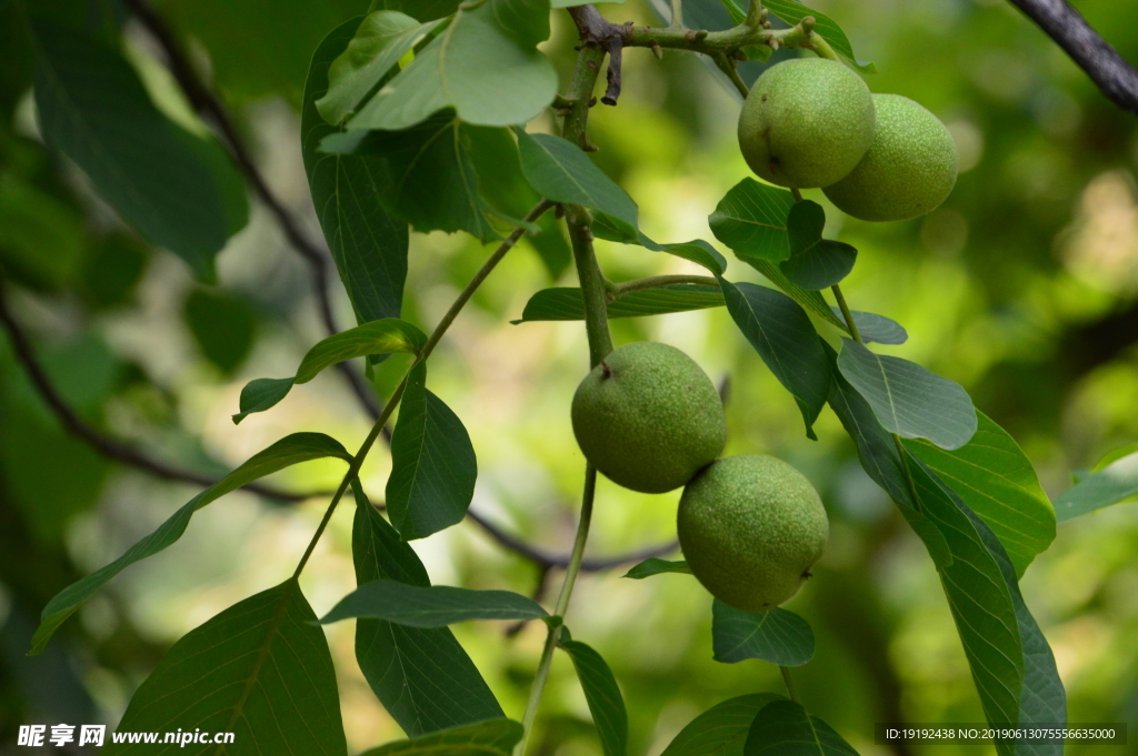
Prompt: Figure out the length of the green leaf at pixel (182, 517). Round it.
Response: about 11 centimeters

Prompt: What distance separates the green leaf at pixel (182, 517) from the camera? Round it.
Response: about 38 centimeters

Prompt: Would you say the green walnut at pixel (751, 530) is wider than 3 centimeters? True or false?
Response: true

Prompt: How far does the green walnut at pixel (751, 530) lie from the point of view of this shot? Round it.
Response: about 36 centimeters

